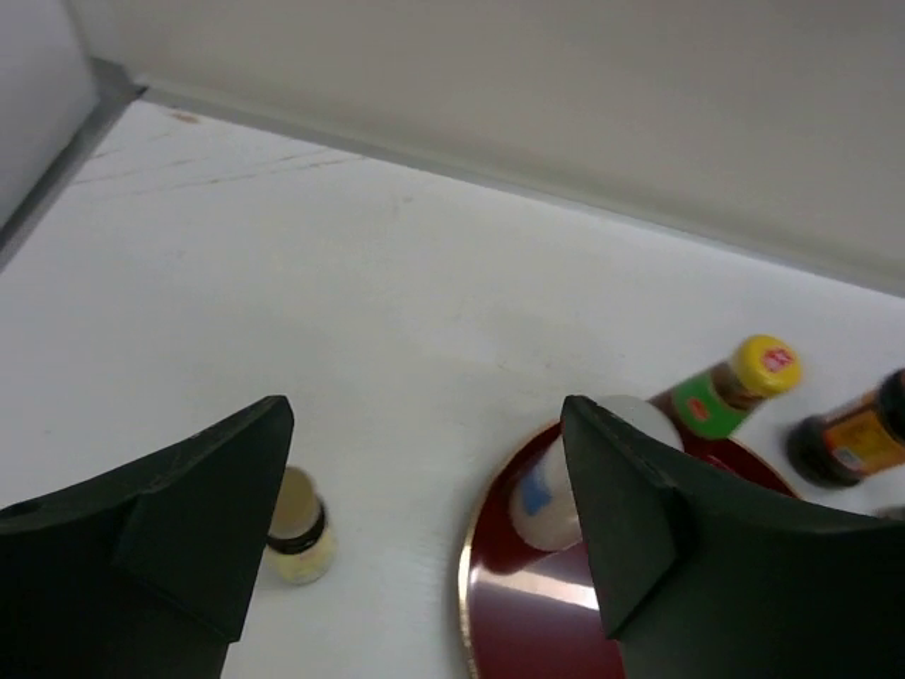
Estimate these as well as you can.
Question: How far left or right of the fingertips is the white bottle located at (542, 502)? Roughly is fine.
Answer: Right: 7 cm.

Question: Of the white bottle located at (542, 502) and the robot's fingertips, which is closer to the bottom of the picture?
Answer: The white bottle located at (542, 502).

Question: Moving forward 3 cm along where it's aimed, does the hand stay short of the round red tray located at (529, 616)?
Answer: No.

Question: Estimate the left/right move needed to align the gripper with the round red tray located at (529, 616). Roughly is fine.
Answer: Right: 7 cm.

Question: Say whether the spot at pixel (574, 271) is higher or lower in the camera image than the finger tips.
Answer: Higher.

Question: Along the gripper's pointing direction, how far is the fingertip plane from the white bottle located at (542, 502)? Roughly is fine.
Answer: Roughly 6 cm.

